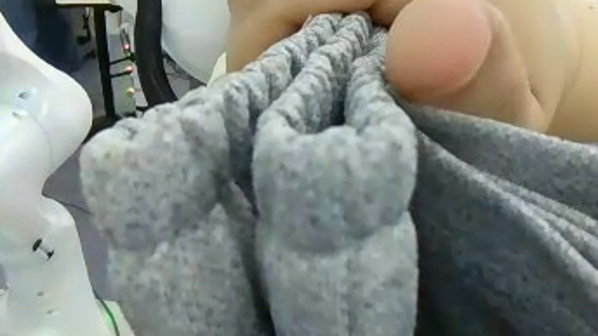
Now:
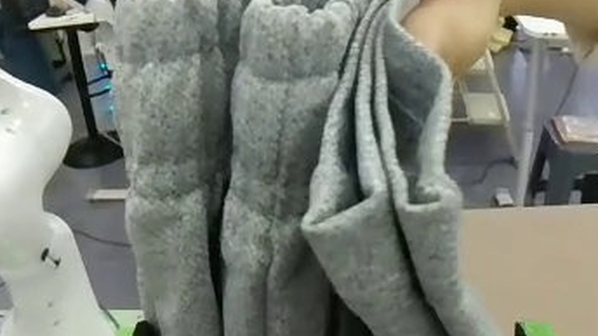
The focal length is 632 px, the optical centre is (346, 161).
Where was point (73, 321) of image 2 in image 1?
[67, 311]
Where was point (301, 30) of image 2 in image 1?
moved
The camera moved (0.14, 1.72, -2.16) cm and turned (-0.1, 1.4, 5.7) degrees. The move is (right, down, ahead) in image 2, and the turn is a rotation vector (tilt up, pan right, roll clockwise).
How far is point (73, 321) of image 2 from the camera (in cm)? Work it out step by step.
In image 1: (67, 311)
Lens distortion: too large to triangulate
Depth by eye ≈ 74.5 cm
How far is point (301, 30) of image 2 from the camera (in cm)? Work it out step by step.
In image 1: it moved, so can't triangulate
Depth by eye ≈ 11.0 cm
